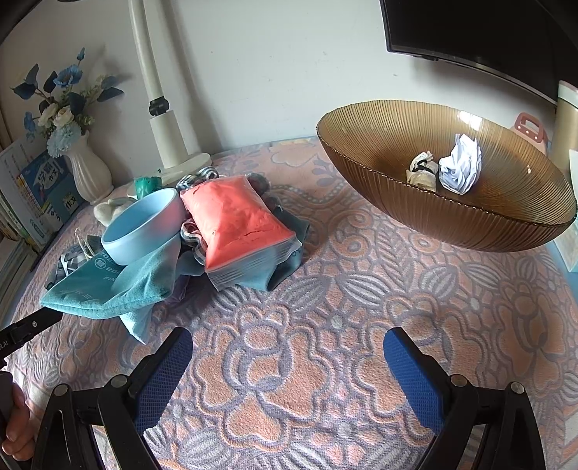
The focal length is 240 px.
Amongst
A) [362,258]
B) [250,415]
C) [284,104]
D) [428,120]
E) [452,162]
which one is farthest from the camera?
[284,104]

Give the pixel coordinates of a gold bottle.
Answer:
(571, 118)

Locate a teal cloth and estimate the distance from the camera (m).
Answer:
(120, 281), 0.115 m

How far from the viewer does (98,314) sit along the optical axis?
0.272 ft

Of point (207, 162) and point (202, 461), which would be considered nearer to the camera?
point (202, 461)

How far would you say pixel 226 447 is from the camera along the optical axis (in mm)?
88

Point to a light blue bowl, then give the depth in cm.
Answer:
(143, 227), 12.6 cm

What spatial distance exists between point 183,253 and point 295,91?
1.177 ft

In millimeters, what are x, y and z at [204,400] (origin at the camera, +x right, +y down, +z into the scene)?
(-51, 97, 112)

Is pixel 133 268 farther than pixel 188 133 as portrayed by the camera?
No

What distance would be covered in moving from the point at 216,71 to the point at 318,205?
1.073ft

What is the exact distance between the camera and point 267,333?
0.467 ft

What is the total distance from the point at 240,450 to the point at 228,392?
1.47 inches

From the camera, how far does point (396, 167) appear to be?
265mm

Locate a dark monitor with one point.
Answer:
[478,21]

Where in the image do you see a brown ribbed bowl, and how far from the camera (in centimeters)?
(478, 223), 9.7 centimeters

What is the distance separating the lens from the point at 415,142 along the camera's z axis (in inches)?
10.93

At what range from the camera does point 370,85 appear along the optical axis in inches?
13.62

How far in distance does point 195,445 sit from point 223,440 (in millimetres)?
19

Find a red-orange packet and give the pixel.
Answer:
(237,223)

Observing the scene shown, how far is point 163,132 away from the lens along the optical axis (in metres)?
0.343

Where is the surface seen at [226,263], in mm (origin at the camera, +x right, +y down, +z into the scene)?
(-32, 15, 122)

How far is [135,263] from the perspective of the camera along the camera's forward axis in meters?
0.123
